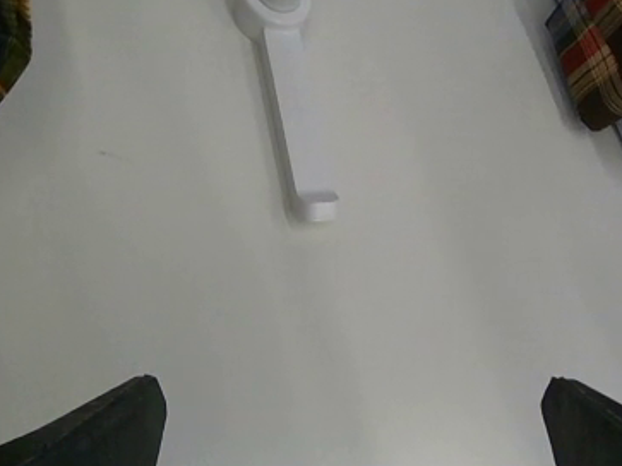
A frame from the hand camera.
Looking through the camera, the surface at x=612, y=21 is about 56.7 cm away.
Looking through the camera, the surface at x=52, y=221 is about 43.3 cm away.
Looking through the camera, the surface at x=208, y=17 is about 53.9 cm away.
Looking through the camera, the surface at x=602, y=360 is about 53.5 cm away.
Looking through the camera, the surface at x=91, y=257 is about 43.2 cm away.
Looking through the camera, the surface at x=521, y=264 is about 54.6 cm away.
